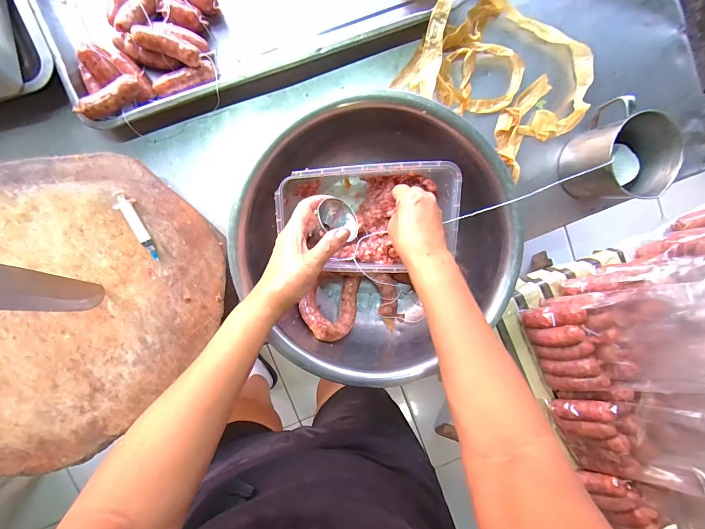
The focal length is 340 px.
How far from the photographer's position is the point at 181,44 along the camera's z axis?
0.465 m

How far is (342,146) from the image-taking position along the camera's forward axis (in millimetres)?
521

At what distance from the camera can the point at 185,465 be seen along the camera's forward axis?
0.298 metres

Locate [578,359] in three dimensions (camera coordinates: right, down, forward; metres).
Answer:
(0.317, 0.134, 0.485)

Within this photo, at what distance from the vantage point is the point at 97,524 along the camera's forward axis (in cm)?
25.0

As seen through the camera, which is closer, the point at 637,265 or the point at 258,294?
the point at 258,294

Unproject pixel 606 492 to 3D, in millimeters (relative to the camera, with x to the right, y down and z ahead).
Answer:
(378, 340, 513)

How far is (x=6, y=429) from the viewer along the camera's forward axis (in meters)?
0.428

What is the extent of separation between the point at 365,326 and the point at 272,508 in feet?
1.003

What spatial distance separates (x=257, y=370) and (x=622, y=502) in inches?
38.07

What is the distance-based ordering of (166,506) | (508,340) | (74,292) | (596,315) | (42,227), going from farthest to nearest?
(508,340) → (596,315) → (42,227) → (74,292) → (166,506)

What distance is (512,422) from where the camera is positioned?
315mm

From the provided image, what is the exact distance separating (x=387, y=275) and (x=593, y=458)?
0.415 meters

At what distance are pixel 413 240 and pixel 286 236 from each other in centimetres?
15.1

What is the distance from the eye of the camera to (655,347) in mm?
467

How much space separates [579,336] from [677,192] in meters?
1.512

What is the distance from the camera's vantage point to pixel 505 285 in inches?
18.54

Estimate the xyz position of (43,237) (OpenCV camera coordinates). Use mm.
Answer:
(-385, -33, 430)

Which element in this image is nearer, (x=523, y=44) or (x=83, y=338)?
(x=83, y=338)

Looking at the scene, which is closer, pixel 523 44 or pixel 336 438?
pixel 336 438

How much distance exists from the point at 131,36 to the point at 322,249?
0.406 m

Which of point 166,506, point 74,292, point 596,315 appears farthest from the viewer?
point 596,315

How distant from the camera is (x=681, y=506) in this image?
0.508 metres
